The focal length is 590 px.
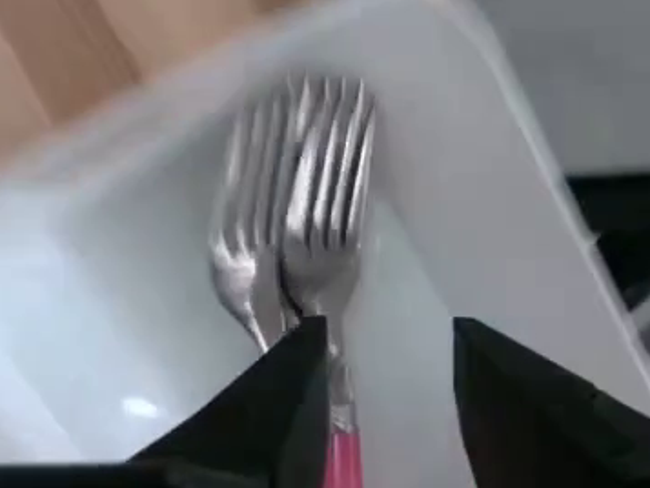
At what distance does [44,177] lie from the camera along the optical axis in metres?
0.18

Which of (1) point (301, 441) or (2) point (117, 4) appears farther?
(2) point (117, 4)

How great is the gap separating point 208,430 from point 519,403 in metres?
0.04

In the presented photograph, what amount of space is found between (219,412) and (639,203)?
7.91 inches

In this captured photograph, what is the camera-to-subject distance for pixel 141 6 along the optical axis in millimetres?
182

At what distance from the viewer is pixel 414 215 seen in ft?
0.65

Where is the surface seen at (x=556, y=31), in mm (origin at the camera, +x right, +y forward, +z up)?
(483, 1211, 442)

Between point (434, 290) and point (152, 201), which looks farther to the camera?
point (434, 290)

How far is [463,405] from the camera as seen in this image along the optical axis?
96mm

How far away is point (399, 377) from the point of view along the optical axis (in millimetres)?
213

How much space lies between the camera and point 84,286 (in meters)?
0.18

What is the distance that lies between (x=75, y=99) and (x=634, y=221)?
7.64 inches

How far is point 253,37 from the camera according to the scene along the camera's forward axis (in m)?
0.19

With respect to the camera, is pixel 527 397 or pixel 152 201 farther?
pixel 152 201

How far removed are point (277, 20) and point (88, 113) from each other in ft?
0.22

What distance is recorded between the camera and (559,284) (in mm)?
164

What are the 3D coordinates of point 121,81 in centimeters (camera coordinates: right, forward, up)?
(-6.2, 18.2, 5.0)

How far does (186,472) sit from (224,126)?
0.16 metres

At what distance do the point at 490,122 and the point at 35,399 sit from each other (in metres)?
0.15

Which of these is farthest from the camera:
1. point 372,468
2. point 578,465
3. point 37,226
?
point 372,468

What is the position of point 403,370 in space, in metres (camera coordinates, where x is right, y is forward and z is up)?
(0.028, 0.213, -0.046)

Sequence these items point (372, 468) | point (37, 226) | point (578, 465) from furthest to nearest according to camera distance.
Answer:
point (372, 468), point (37, 226), point (578, 465)

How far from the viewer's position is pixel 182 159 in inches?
7.41
